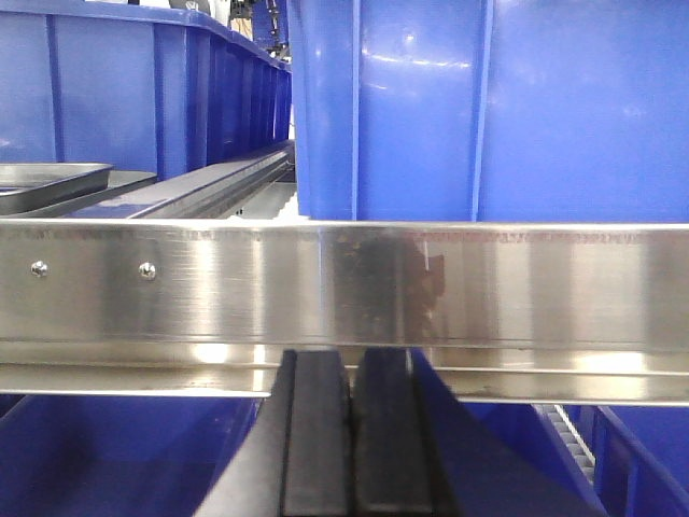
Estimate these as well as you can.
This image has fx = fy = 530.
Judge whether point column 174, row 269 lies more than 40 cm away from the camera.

No

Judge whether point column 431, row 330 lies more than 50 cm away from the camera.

No

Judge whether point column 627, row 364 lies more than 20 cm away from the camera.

Yes

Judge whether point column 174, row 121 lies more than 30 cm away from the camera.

Yes

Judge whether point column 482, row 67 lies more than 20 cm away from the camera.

Yes

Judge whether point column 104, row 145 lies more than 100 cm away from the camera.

No

